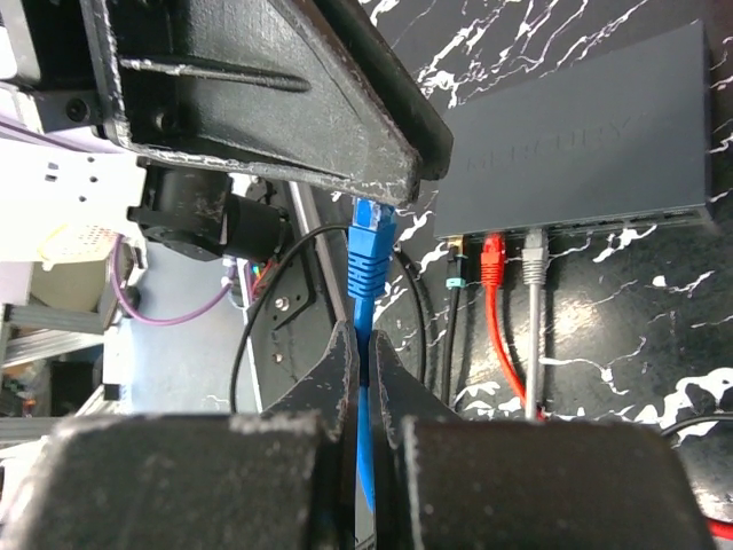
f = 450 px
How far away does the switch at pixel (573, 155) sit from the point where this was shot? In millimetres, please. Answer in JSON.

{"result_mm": 258}

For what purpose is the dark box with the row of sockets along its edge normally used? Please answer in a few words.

Connecting devices to a network.

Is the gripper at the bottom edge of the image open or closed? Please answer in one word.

Closed

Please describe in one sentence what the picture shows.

A robotic gripper holds a blue network cable beside a dark network switch with black, red and grey cables plugged into it, on a black surface with white marbling.

